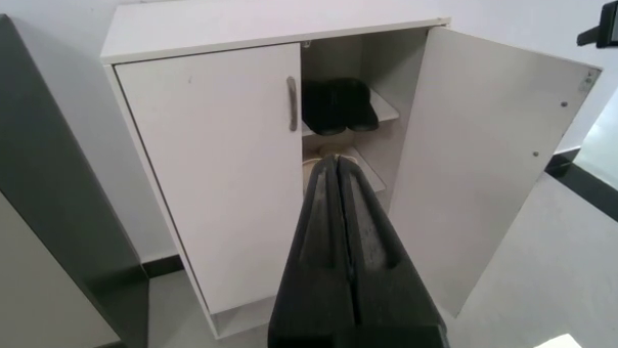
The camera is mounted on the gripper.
Estimate how far from the lens pixel (227,31) is. In inches, please. Digits only.
Answer:
20.1
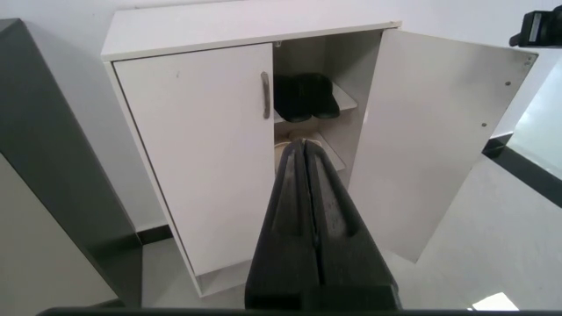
Estimate how far from the lens pixel (342,51) is. In inches, please. Digits only.
Answer:
29.3
